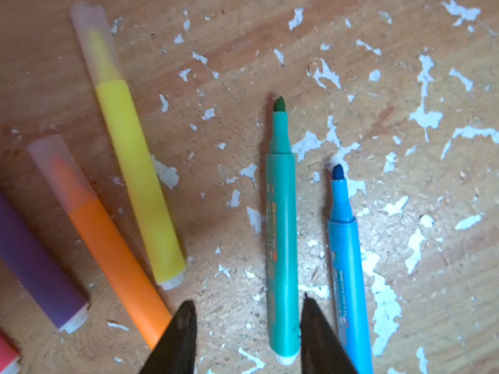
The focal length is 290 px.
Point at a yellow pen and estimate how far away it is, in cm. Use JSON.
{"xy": [166, 259], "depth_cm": 14.0}
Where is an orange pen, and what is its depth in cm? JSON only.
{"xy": [49, 151], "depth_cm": 13.9}
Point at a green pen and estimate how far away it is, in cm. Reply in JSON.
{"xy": [280, 172], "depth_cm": 14.1}
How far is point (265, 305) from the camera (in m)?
0.154
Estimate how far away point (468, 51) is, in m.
0.152
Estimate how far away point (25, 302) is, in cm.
15.0
